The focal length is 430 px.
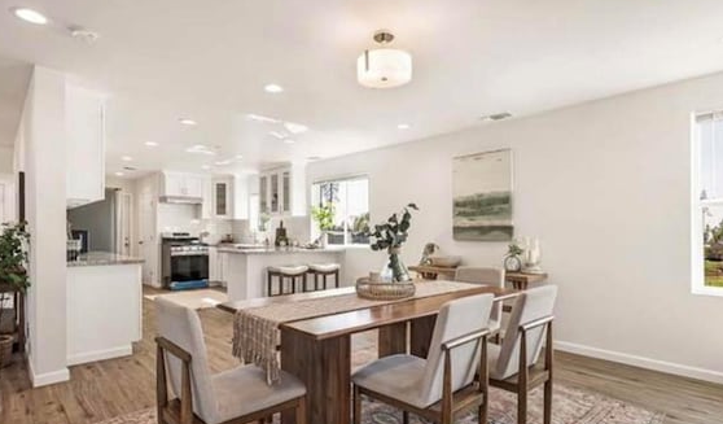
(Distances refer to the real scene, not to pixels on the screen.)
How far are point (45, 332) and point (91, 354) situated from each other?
2.49 ft

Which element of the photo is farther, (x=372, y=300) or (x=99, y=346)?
(x=99, y=346)

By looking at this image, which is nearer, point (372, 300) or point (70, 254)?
point (372, 300)

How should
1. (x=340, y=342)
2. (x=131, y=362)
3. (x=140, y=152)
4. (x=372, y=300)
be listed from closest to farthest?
(x=340, y=342) < (x=372, y=300) < (x=131, y=362) < (x=140, y=152)

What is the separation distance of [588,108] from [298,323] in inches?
141

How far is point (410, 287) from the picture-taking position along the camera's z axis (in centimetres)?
283

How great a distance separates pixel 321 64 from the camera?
10.2ft

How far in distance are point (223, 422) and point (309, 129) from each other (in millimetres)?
3837

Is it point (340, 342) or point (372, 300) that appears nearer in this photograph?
point (340, 342)

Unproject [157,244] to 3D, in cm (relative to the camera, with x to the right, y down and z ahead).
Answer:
(-415, 66, 874)

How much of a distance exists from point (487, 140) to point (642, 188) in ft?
5.47

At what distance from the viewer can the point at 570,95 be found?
3.92 m

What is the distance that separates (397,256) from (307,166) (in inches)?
200

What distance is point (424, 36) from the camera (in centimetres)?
267

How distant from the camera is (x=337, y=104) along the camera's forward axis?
4.16 meters

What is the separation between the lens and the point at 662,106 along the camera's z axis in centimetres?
370

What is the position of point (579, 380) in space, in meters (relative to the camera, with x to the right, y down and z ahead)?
(1.74, 1.34, 3.48)

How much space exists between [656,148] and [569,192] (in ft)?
2.68

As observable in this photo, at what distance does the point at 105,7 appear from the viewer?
2284 mm

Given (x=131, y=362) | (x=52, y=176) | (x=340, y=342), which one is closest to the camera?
(x=340, y=342)

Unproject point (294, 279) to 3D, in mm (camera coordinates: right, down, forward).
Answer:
(-979, 985, 6330)

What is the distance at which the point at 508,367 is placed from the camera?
2.40m

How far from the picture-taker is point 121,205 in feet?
31.8
